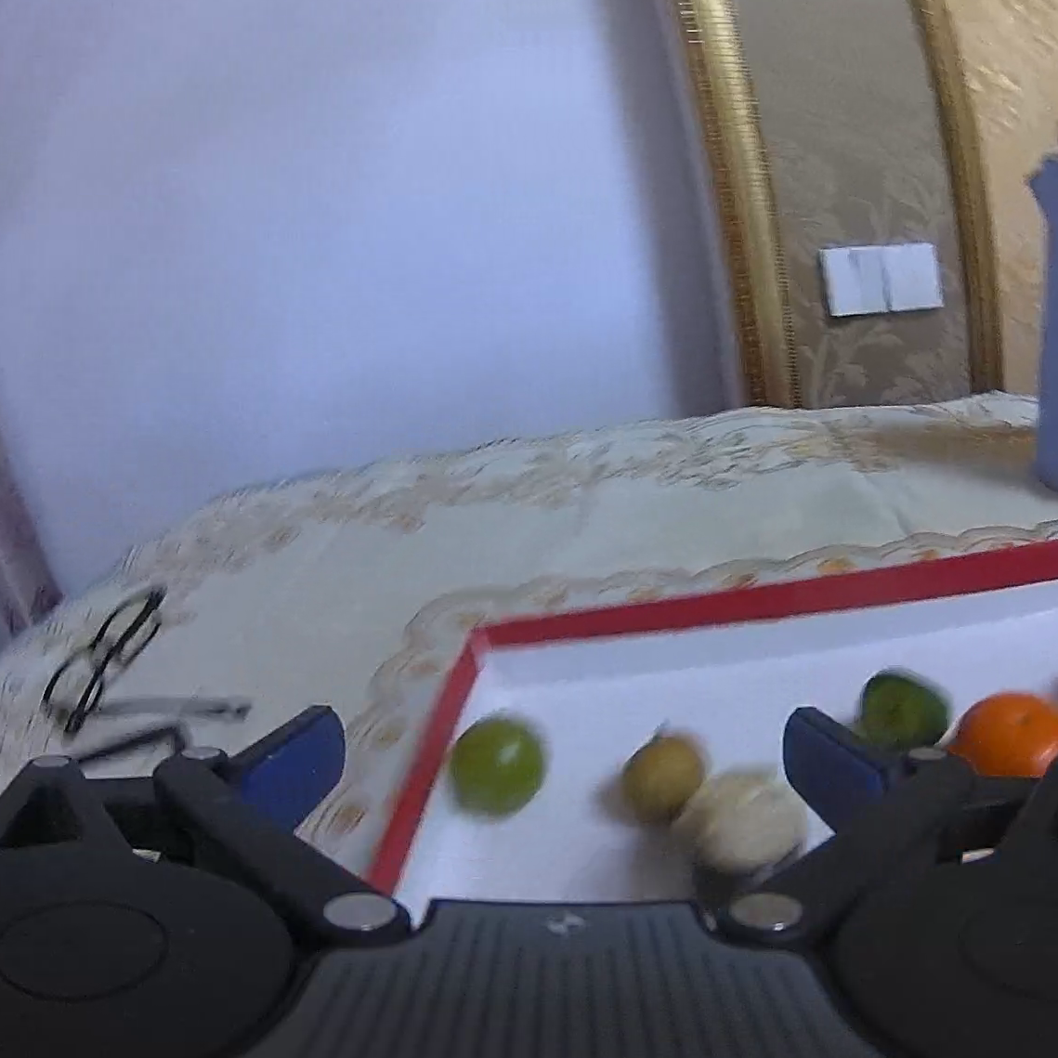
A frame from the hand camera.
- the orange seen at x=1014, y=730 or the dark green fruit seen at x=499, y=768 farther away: the dark green fruit
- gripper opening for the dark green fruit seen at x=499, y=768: 3 centimetres
